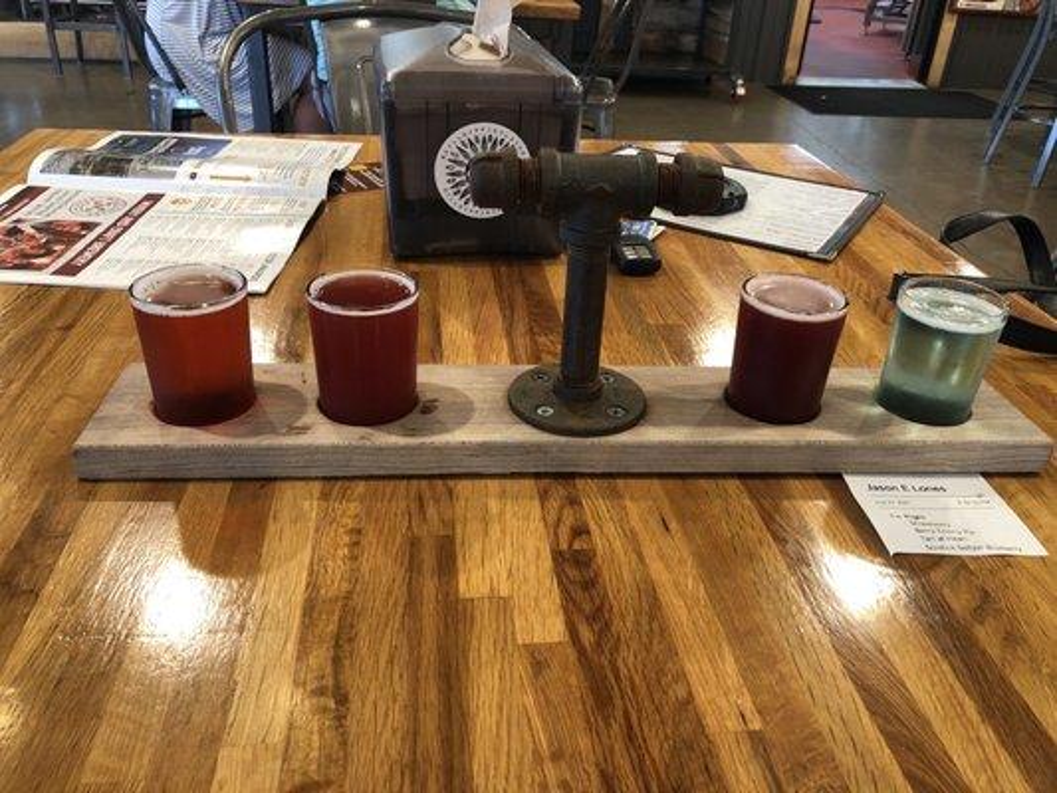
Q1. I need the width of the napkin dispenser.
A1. 0.161 metres

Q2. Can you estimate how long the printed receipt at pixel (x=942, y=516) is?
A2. 0.109 metres

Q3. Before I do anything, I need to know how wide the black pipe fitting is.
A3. 0.149 metres

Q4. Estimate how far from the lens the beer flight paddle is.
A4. 0.774 metres

